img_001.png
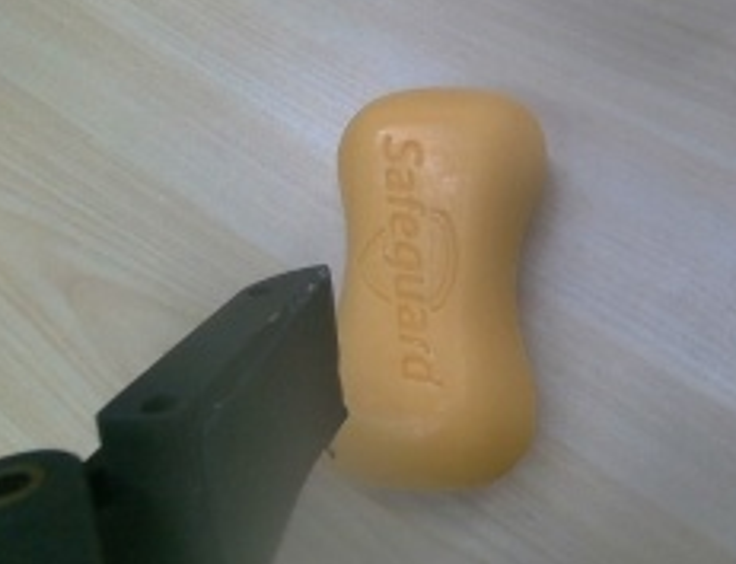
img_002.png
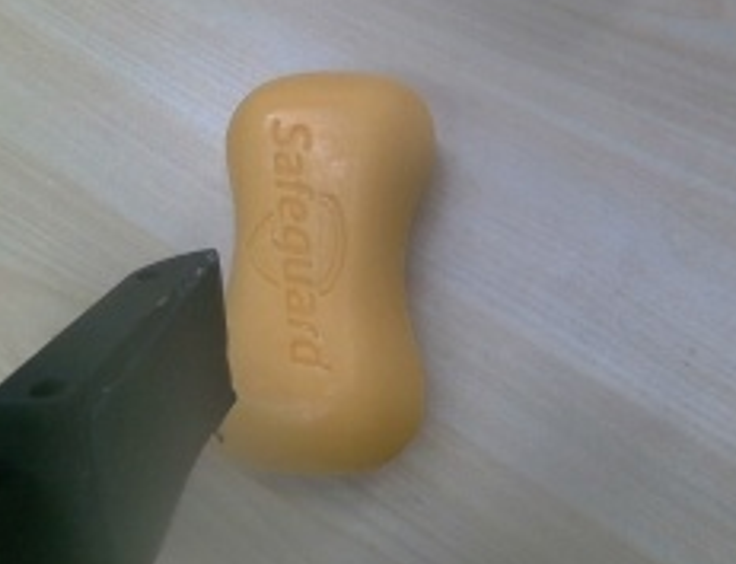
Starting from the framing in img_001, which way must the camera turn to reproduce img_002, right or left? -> right
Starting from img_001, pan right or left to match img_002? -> right
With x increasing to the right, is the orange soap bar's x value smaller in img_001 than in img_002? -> no
